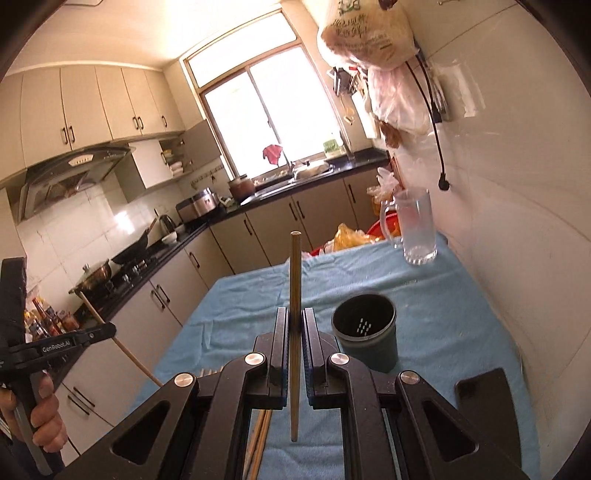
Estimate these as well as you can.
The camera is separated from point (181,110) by 178.0 centimeters.
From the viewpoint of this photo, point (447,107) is 35.1 centimeters away.
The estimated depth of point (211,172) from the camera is 206.9 centimeters.
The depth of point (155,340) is 102.2 centimeters.
